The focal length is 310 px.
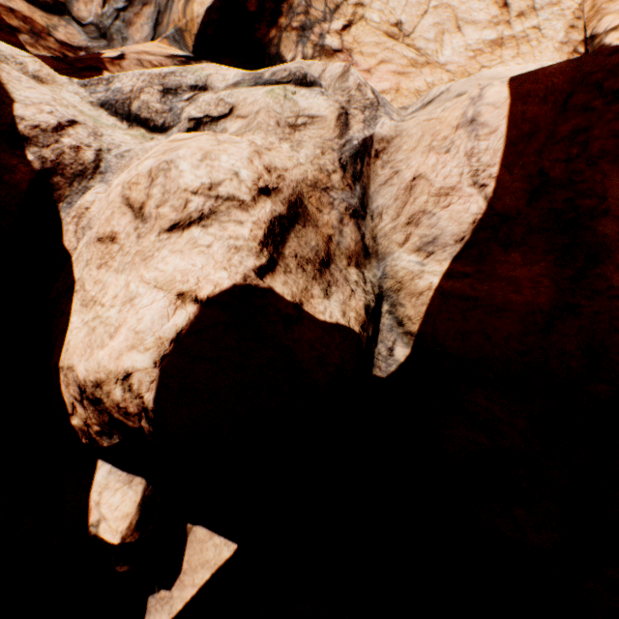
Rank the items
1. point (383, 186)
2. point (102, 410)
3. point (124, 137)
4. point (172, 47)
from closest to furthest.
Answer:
point (102, 410), point (383, 186), point (124, 137), point (172, 47)

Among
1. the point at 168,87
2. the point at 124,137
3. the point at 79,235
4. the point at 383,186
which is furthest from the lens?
the point at 168,87

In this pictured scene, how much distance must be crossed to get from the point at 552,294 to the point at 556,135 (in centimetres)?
137

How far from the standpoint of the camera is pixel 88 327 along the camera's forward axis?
2.87 meters

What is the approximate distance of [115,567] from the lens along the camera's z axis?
3191 mm

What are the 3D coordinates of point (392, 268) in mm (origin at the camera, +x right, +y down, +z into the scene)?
(976, -485, 3652)

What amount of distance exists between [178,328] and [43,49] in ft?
54.6

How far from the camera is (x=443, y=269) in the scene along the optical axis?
3.19 m

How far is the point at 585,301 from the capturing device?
2.35 m

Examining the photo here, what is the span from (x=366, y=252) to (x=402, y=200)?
0.72m

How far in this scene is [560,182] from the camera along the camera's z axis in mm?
2596

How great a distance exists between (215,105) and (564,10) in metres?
16.6

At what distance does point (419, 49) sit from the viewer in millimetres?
12094

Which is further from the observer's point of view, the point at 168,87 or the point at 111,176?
the point at 168,87

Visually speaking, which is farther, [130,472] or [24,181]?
[24,181]

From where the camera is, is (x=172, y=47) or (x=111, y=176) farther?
(x=172, y=47)

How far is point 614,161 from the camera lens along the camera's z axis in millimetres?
2367

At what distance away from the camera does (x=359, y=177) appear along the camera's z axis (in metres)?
3.77

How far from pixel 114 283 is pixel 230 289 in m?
1.29

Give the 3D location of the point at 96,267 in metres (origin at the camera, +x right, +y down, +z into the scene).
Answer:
(-2.16, -0.43, 3.14)

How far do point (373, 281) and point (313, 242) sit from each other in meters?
0.95

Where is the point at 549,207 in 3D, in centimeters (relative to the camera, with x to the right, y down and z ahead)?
(205, -87, 263)

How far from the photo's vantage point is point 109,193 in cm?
342
